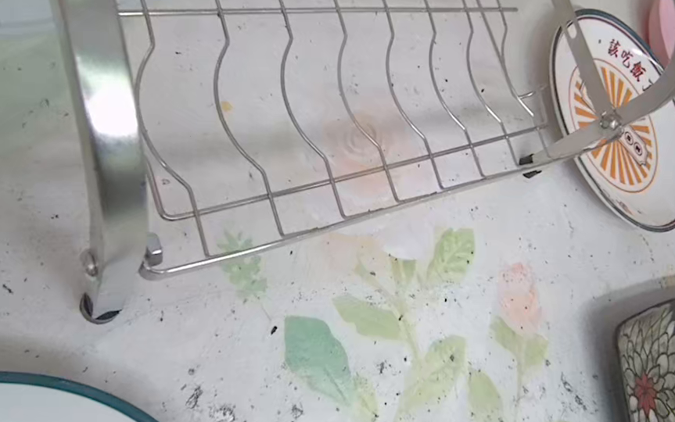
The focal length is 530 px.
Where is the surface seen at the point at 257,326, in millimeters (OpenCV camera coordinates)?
(-39, 55, 272)

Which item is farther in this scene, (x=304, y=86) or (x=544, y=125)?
(x=544, y=125)

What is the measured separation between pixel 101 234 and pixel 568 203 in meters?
0.373

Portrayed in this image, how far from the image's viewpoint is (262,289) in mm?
278

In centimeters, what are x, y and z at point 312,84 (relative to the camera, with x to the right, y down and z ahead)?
(-1.4, -7.2, 32.5)

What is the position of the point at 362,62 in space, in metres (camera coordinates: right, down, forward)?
(0.018, -0.091, 0.348)

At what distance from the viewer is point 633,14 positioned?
1.818 ft

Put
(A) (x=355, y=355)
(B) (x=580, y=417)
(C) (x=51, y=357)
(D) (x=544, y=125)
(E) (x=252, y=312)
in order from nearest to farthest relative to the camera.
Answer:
(C) (x=51, y=357), (E) (x=252, y=312), (A) (x=355, y=355), (B) (x=580, y=417), (D) (x=544, y=125)

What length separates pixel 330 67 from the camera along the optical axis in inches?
13.17

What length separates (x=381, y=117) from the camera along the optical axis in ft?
1.126

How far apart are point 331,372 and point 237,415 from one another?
0.053m

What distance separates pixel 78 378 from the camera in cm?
23.4

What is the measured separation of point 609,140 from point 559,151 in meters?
0.040

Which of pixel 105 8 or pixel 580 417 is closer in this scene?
pixel 105 8

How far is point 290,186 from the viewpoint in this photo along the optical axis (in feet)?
0.986

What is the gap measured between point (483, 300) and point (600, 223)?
6.23 inches

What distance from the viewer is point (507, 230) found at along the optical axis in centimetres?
37.4

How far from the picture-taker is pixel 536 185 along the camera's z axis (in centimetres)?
40.3

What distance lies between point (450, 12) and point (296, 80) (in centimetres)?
15.7

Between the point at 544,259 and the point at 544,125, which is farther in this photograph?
the point at 544,125

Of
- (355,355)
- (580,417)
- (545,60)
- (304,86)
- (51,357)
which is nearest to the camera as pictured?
(51,357)

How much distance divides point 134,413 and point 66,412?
2.4 cm

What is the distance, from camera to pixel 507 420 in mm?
330
